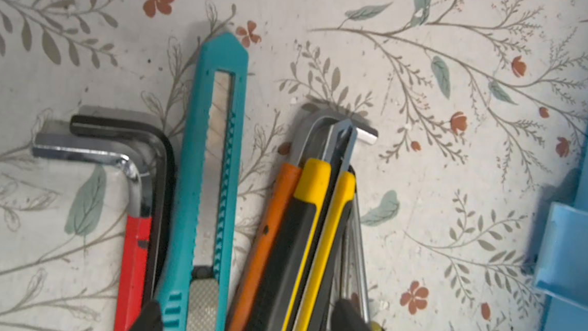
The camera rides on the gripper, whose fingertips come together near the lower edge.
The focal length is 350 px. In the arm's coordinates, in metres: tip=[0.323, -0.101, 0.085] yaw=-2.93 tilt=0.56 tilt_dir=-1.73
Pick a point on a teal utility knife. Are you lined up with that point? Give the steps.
Teal utility knife: pixel (216, 187)
Going straight down, the gripper lands at: (211, 251)
Offset right in the picture: about 0.004 m
Offset up in the picture: about 0.026 m
Picture right, in the arm's axes = (cos(yaw), sin(yaw)) = (cos(-2.93), sin(-2.93)) = (-0.978, -0.210)
Picture up, in the arm's axes = (-sin(yaw), cos(yaw)) = (0.210, -0.978)
Move = offset right * picture right + offset up * picture up = 0.004 * (-0.978, -0.210) + 0.026 * (0.210, -0.978) = (0.002, -0.026) m
Goal = tip + move = (0.323, -0.101) + (0.002, -0.026) = (0.325, -0.127) m
Distance to move = sqrt(0.002^2 + (-0.026)^2) = 0.026 m
Lined up (within 0.02 m)? 0.026 >= 0.02, so no
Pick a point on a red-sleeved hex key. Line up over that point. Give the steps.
Red-sleeved hex key: pixel (136, 240)
Going straight down, the gripper lands at: (211, 251)
Offset right in the picture: about -0.032 m
Offset up in the picture: about 0.007 m
Picture right, in the arm's axes = (cos(yaw), sin(yaw)) = (cos(-2.93), sin(-2.93)) = (-0.978, -0.210)
Picture up, in the arm's axes = (-sin(yaw), cos(yaw)) = (0.210, -0.978)
Move = offset right * picture right + offset up * picture up = -0.032 * (-0.978, -0.210) + 0.007 * (0.210, -0.978) = (0.033, 0.000) m
Goal = tip + move = (0.323, -0.101) + (0.033, 0.000) = (0.356, -0.101) m
Distance to move = sqrt(0.033^2 + 0.000^2) = 0.033 m
Lined up before the move (within 0.02 m)? 0.033 >= 0.02, so no
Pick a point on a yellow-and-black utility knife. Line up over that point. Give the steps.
Yellow-and-black utility knife: pixel (291, 257)
Going straight down, the gripper lands at: (211, 251)
Offset right in the picture: about 0.034 m
Offset up in the picture: about -0.001 m
Picture right, in the arm's axes = (cos(yaw), sin(yaw)) = (cos(-2.93), sin(-2.93)) = (-0.978, -0.210)
Picture up, in the arm's axes = (-sin(yaw), cos(yaw)) = (0.210, -0.978)
Move = offset right * picture right + offset up * picture up = 0.034 * (-0.978, -0.210) + (-0.001) * (0.210, -0.978) = (-0.033, -0.006) m
Goal = tip + move = (0.323, -0.101) + (-0.033, -0.006) = (0.290, -0.107) m
Distance to move = sqrt((-0.033)^2 + (-0.006)^2) = 0.034 m
Lined up before the move (within 0.02 m)? 0.034 >= 0.02, so no
